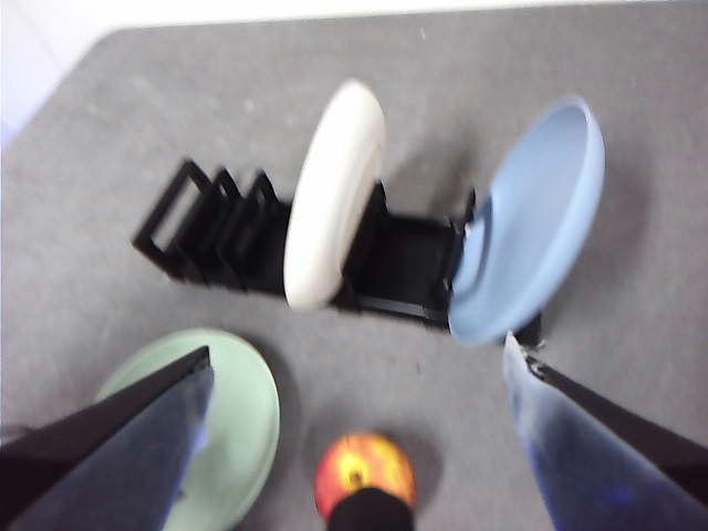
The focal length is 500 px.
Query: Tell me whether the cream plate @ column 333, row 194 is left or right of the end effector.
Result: left
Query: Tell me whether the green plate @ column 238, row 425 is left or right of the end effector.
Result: left
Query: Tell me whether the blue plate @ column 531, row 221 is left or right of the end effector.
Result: right
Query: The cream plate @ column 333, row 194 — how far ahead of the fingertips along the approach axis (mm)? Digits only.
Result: 222
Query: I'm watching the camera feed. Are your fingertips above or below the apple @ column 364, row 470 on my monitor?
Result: above
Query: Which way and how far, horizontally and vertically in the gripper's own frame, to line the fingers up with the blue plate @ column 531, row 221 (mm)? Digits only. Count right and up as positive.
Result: (137, -42)
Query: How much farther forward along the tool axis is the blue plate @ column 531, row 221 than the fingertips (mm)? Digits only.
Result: 272
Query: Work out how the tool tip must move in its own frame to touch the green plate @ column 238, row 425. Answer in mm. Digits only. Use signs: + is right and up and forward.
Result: (-114, -233, 260)
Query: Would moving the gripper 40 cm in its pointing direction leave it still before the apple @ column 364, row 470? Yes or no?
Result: no
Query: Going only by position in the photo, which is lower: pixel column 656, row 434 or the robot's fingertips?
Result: pixel column 656, row 434
